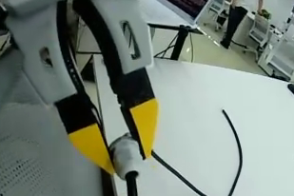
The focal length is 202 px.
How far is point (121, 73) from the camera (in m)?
0.125
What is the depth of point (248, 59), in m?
3.429
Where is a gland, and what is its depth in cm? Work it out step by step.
Position in the image: (123, 150)
Edges: (112, 161), (139, 152)
Size in the image = √((139 - 112)² + (161 - 152)²) = 28 px
Physical size ≈ 2.0 cm
Distance = focal length × physical size / size in the image = 202 × 2.0 / 28 = 14.4 cm
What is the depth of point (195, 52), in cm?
283.2
